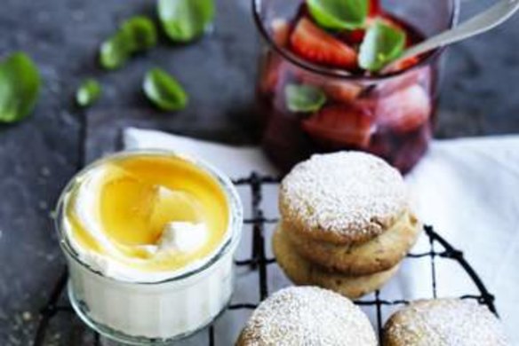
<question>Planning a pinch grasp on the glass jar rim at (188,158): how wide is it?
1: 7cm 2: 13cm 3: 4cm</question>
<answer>1</answer>
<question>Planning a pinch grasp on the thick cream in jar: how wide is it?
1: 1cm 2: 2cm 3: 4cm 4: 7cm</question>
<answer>4</answer>
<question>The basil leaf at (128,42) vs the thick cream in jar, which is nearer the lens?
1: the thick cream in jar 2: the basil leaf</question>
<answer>1</answer>
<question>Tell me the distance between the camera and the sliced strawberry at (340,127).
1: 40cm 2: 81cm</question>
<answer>2</answer>
